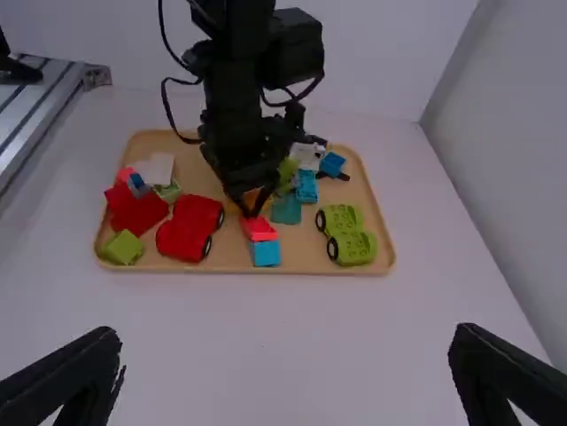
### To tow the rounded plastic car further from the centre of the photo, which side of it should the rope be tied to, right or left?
left

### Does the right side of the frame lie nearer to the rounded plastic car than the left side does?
no

